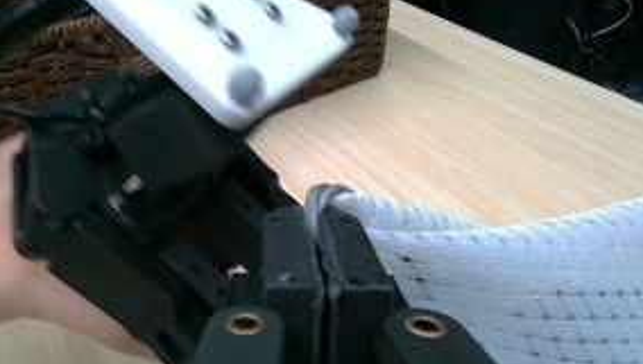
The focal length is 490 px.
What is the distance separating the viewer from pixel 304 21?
0.403 feet

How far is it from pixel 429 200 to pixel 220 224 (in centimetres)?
20.3

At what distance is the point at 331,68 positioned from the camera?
1.385 feet

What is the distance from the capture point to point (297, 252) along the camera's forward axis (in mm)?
86

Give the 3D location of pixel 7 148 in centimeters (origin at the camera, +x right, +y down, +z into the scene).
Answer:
(-10.2, -1.1, 14.9)

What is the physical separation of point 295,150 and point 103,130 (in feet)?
0.831

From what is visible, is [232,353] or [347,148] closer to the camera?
[232,353]

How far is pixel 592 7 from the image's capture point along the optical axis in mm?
1510

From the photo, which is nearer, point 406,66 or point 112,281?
point 112,281

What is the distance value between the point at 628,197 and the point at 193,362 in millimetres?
355

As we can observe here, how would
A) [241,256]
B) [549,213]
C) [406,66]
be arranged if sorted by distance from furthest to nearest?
1. [406,66]
2. [549,213]
3. [241,256]

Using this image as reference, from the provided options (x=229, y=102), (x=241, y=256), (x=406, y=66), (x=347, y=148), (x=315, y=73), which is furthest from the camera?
(x=406, y=66)

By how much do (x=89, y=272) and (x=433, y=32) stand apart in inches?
18.72

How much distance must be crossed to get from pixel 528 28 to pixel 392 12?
40.26 inches

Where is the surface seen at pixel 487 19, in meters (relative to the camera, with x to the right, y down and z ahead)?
(0.464, -0.461, 1.494)

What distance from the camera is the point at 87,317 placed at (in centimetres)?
13.7

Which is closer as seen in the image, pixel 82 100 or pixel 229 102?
pixel 229 102

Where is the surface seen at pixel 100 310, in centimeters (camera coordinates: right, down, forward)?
(-6.5, 3.8, 13.7)

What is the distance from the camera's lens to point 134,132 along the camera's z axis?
11.1cm

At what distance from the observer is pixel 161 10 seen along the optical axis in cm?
9.1

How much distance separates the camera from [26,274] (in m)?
0.135

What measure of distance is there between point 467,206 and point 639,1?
60.80 inches

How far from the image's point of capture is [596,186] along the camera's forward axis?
1.156 feet
